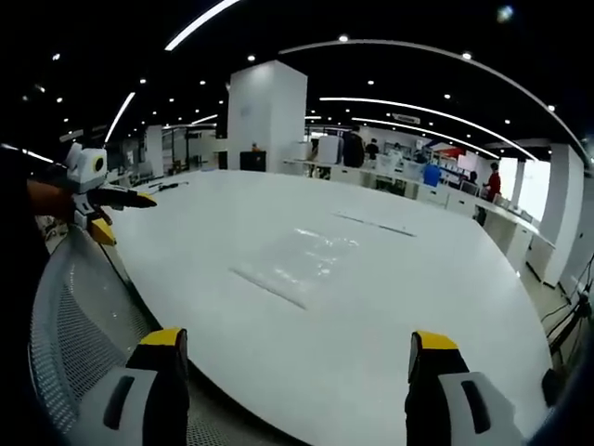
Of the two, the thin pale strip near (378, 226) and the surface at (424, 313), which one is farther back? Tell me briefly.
It would be the thin pale strip near (378, 226).
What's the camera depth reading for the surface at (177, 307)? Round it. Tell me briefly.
Approximately 25 centimetres.
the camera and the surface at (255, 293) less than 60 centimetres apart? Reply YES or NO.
YES
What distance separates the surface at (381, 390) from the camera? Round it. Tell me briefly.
Maybe 15 centimetres.
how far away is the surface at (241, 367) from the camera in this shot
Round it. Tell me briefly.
I'd say 18 centimetres.
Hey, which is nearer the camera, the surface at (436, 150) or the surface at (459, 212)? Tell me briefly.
the surface at (459, 212)
